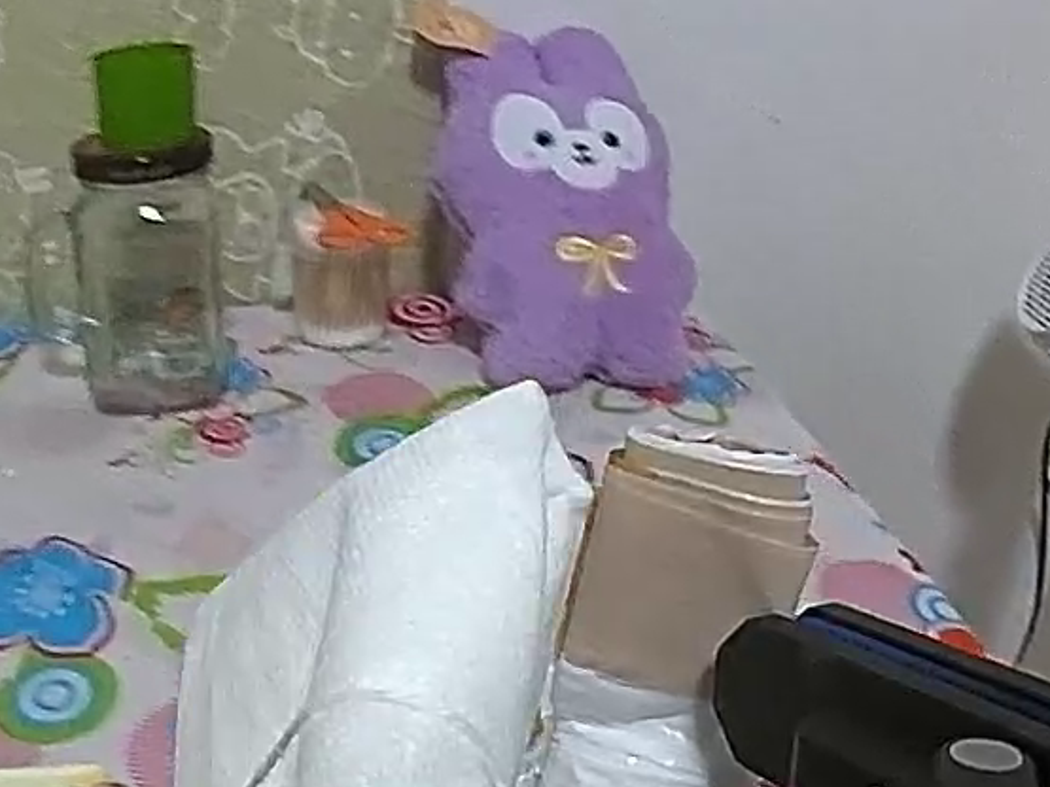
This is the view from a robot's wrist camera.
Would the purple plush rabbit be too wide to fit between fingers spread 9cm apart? Yes
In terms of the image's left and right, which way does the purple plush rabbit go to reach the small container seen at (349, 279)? Left
